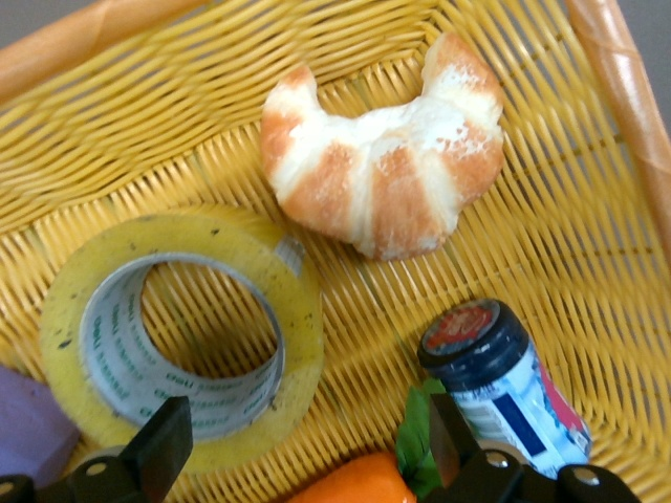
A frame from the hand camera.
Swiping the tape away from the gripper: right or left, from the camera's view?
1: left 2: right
1
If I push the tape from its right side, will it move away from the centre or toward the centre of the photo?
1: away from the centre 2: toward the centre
1
